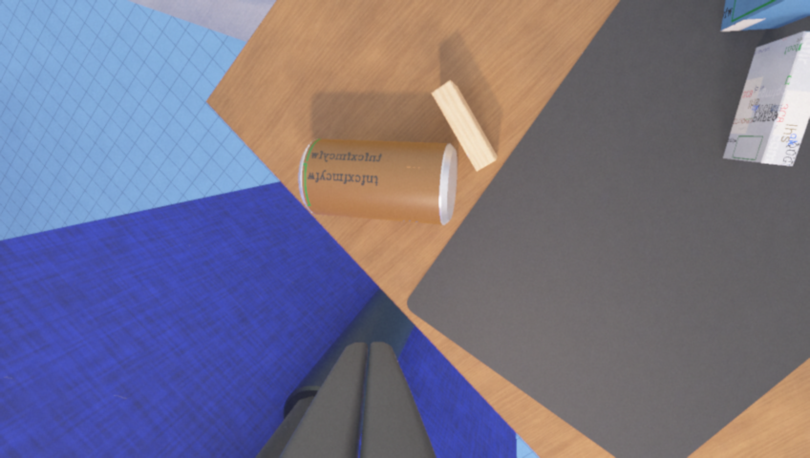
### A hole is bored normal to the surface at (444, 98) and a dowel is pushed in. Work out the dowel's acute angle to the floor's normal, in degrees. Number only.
0

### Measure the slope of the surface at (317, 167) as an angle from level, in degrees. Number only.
20

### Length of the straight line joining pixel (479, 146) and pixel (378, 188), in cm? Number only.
8.3

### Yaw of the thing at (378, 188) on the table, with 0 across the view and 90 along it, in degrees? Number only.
2

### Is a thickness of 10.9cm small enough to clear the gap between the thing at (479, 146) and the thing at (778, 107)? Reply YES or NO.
YES

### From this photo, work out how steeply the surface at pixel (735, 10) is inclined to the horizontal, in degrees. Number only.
90

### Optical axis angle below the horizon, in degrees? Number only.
71

